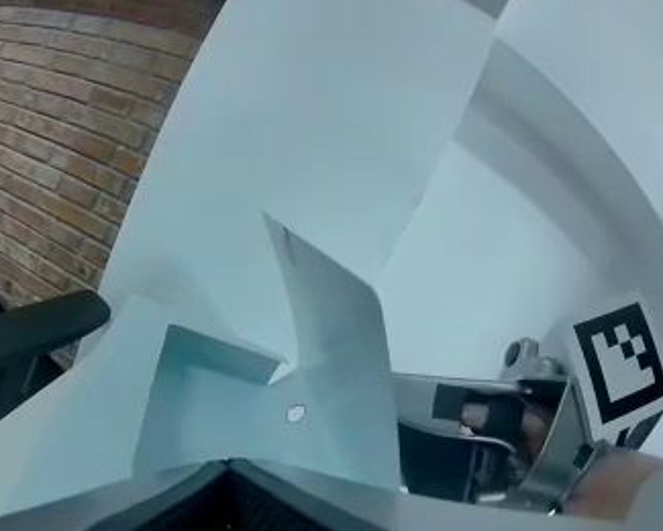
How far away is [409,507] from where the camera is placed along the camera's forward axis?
0.235 ft

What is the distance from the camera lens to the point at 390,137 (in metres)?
0.47

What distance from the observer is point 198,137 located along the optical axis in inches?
17.10

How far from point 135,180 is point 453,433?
72.2cm

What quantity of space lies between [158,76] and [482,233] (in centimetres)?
79.1

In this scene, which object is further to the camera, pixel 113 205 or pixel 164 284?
pixel 113 205

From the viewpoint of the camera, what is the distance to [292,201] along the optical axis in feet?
1.52

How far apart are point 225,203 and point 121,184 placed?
1.149 feet

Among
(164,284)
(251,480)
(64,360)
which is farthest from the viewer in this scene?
(64,360)

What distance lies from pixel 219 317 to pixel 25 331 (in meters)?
0.29

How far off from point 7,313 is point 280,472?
42.2cm

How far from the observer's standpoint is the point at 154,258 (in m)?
0.44

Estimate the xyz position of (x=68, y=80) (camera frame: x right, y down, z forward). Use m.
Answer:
(-0.589, -0.499, 0.530)

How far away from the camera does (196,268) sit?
0.45 m

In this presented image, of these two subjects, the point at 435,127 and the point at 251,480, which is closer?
the point at 251,480

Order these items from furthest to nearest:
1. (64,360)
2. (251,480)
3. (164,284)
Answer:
(64,360) → (164,284) → (251,480)

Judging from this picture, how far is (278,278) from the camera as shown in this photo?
18.65 inches

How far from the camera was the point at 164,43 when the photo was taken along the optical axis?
1.865ft

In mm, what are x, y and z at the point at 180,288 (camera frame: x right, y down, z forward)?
(-239, 34, 453)

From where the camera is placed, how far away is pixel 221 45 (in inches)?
16.65

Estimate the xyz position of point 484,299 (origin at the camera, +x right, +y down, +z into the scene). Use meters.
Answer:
(0.357, 0.069, 0.733)

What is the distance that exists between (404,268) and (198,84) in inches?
20.70

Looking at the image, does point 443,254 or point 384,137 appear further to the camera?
point 443,254
